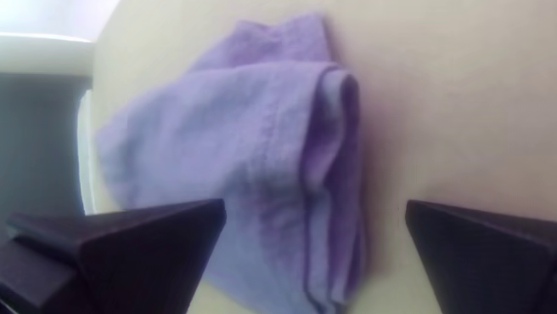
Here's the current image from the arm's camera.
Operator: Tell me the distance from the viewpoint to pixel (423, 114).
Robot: 11.3 centimeters from the camera.
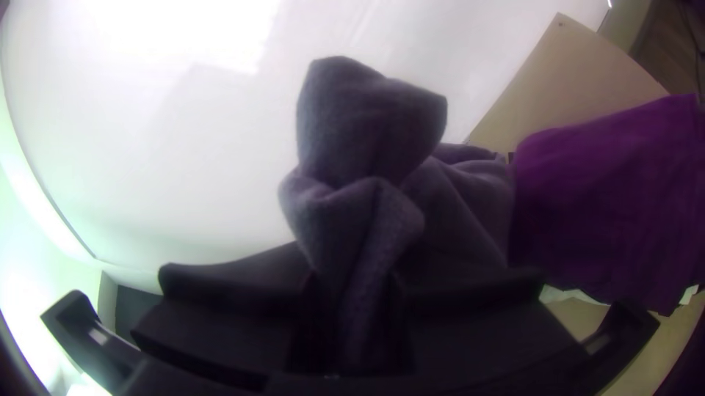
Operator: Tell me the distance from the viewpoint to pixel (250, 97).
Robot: 42.0 centimeters from the camera.
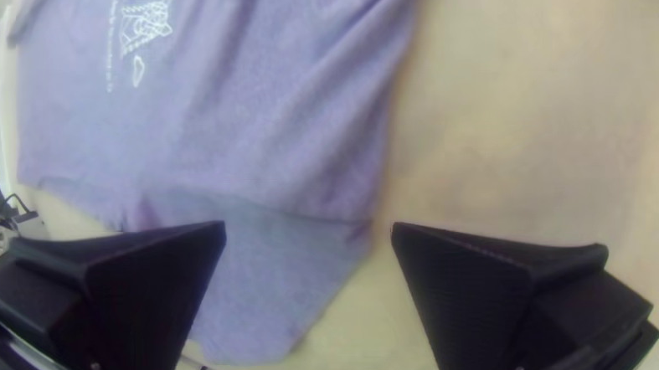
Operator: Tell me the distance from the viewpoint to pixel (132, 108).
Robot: 16.7 centimeters from the camera.
